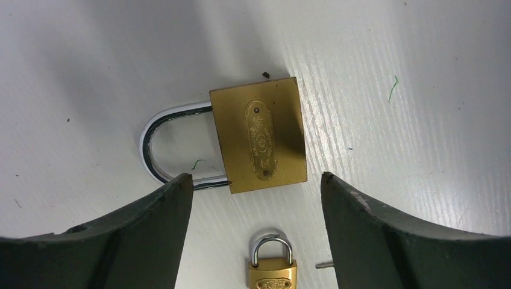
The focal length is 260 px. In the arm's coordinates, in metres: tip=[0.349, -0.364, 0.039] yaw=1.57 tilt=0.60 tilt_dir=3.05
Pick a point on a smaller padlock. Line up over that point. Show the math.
Smaller padlock: at (272, 271)
Going straight down, the gripper lands at: (255, 171)
Offset right in the picture ≈ 0.013 m
Offset up in the picture ≈ -0.084 m
Picture right, in the arm's axes = (cos(yaw), sin(yaw)) = (cos(1.57), sin(1.57)) = (0.001, 1.000)
Picture up, in the arm's axes = (-sin(yaw), cos(yaw)) = (-1.000, 0.001)
Move = offset right × picture right + offset up × picture up = 0.013 × (0.001, 1.000) + (-0.084) × (-1.000, 0.001) = (0.084, 0.013) m
Goal = tip + move = (0.349, -0.364) + (0.084, 0.013) = (0.433, -0.351) m
Length of the move = √(0.084² + 0.013²) = 0.085 m
Already lined up (within 0.02 m)? 0.085 ≥ 0.02, so no
